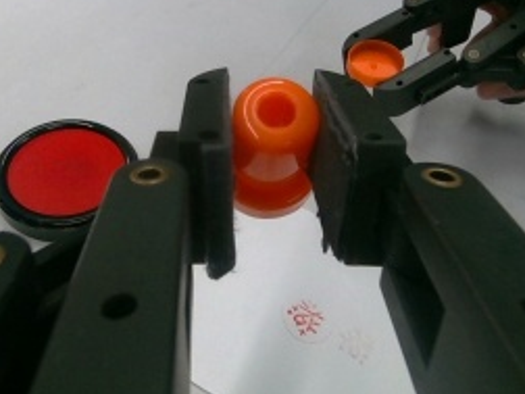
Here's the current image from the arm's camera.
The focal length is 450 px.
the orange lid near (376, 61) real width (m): 0.027
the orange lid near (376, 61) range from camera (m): 0.222
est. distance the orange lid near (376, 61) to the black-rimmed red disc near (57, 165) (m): 0.164
